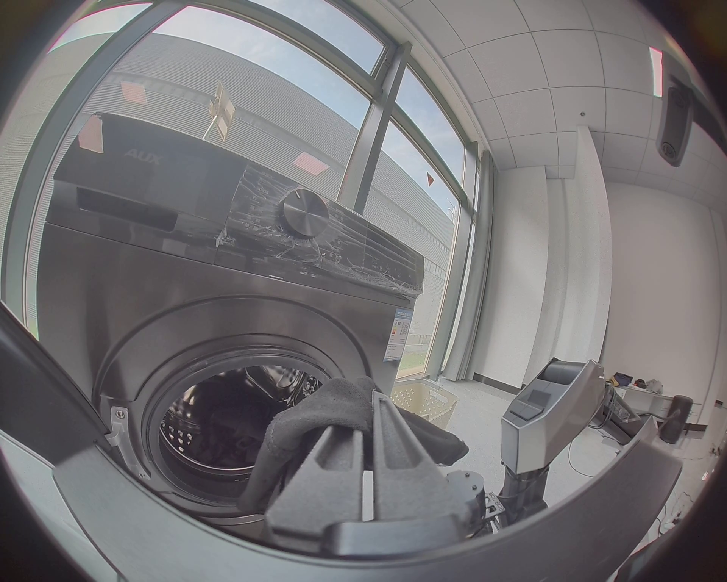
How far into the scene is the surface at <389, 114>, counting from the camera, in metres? 0.981 m
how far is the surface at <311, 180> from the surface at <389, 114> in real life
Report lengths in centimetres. 70.4 cm
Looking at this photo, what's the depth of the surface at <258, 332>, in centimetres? 21.9 cm
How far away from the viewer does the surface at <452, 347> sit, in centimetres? 204.3 cm
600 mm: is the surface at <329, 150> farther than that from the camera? yep
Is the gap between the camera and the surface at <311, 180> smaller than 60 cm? nope
